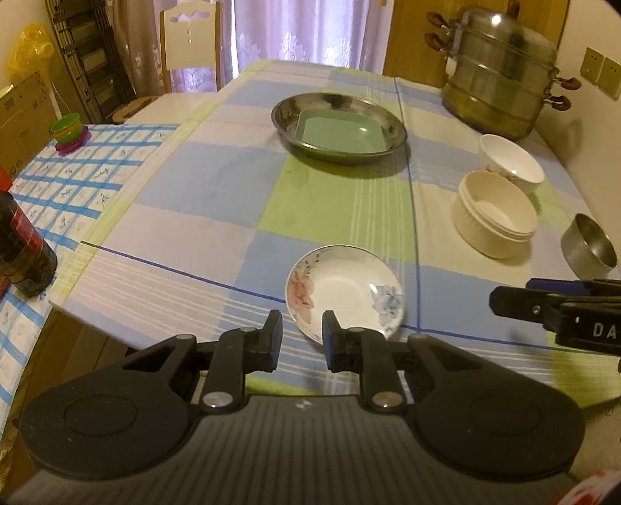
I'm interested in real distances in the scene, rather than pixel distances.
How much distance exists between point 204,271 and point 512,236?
0.336 meters

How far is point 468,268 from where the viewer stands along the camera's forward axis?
293 mm

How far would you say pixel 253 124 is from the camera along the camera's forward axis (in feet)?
1.495

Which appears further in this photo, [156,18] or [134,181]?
[156,18]

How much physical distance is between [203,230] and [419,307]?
23.9cm

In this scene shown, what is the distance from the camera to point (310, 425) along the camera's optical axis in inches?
2.06

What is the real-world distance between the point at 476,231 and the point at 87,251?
0.460 meters

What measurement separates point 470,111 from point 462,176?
23.2 centimetres

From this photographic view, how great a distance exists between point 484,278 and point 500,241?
47mm

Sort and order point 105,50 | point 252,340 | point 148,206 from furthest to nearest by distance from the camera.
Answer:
point 105,50
point 148,206
point 252,340

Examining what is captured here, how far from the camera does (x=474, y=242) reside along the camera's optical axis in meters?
0.304

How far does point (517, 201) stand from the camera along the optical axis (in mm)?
319

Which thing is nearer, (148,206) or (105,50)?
(148,206)

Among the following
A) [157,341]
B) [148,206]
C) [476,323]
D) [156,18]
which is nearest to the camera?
[157,341]

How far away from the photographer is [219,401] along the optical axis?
0.058 m

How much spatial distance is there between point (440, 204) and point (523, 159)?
0.682 feet

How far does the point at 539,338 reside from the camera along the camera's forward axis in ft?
0.764

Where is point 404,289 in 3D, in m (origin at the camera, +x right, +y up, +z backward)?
(0.100, -0.042, -0.274)

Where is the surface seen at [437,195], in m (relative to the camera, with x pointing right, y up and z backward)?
(0.186, 0.070, -0.367)

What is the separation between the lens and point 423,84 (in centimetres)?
67.9

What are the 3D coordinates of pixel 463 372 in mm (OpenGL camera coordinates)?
(43, -34, -64)

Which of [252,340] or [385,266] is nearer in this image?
[252,340]

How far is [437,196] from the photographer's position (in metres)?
0.367
